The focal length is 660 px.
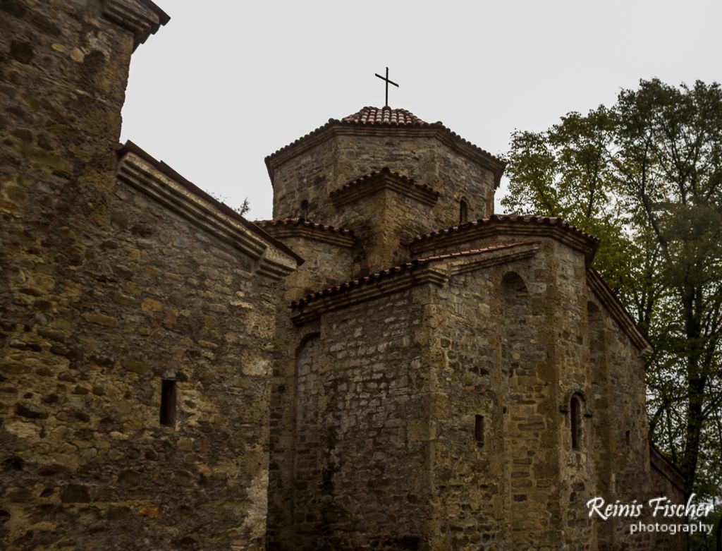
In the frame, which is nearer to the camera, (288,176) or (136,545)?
(136,545)

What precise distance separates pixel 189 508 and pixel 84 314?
2.05m

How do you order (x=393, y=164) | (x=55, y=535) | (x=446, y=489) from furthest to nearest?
1. (x=393, y=164)
2. (x=446, y=489)
3. (x=55, y=535)

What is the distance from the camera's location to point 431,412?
9.02 m

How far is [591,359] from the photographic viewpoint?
496 inches

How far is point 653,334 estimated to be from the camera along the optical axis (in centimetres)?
1706

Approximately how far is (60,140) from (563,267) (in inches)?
311

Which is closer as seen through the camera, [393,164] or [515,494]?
[515,494]

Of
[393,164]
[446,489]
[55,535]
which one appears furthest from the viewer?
[393,164]

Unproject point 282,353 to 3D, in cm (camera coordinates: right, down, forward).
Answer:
(-142, 141, 1185)

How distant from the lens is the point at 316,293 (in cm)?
1121

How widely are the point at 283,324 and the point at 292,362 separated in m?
0.73

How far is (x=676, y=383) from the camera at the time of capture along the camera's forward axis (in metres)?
16.8

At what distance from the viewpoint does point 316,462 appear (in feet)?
35.6

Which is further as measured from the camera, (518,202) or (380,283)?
(518,202)

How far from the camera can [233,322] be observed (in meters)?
6.93

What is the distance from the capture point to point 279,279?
745cm

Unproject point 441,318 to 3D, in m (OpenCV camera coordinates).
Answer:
(1.15, 0.62, 9.45)

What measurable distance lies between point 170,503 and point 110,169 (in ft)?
10.3

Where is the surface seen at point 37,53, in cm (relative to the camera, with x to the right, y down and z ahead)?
(-286, -196, 582)

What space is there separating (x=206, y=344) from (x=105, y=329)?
1.07 metres

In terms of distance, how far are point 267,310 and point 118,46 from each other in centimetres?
308

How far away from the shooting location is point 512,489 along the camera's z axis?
9758mm
